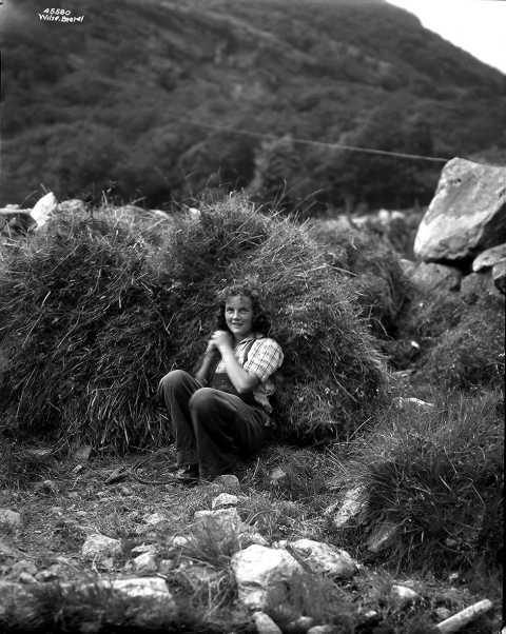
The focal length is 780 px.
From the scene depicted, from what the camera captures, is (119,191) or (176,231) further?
(119,191)

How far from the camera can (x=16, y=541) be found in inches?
154

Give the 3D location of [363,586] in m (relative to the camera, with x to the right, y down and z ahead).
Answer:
(0.51, 1.25, 3.64)

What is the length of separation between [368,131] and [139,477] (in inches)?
701

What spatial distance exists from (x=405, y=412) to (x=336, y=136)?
17.9 meters

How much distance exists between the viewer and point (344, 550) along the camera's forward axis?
3.98 m

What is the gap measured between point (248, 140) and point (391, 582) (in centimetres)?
1806

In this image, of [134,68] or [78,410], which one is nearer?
[78,410]

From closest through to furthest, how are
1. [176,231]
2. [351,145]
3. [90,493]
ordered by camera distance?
1. [90,493]
2. [176,231]
3. [351,145]

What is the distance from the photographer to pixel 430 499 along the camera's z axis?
391cm

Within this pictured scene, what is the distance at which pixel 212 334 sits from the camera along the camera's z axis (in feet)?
17.0

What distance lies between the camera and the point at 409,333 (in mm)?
6758

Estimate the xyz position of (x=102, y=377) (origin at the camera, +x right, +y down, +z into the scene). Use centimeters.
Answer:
(-100, 40, 524)

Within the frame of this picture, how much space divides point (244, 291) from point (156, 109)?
1790 centimetres

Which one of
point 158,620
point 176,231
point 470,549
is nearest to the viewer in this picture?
point 158,620

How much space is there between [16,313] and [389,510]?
2.91 metres

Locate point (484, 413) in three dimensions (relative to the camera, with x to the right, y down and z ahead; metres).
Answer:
(1.31, 0.54, 4.43)

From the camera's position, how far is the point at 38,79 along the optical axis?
19312 millimetres

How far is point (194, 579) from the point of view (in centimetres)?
344

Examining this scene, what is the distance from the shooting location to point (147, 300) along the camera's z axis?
5477 mm

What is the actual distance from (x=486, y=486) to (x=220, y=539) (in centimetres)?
135

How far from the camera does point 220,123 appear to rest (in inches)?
865

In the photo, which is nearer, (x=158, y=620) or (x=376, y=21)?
(x=158, y=620)
